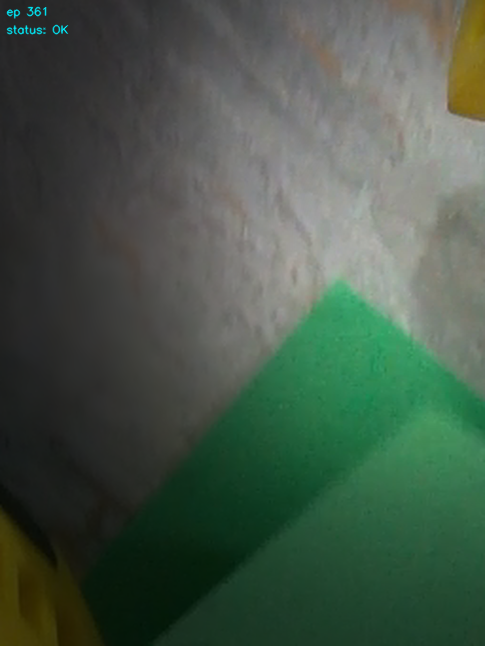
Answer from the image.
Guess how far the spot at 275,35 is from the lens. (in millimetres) ~128 millimeters
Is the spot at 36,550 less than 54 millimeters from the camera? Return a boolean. false
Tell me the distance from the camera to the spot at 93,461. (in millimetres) ~144 millimeters
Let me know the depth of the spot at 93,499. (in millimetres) ~145 millimeters
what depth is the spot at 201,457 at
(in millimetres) ~141 millimeters
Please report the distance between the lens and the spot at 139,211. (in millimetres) ~135 millimeters
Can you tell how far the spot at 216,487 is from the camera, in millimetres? ~142 millimeters
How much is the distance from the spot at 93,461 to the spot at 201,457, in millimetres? ~22 millimeters
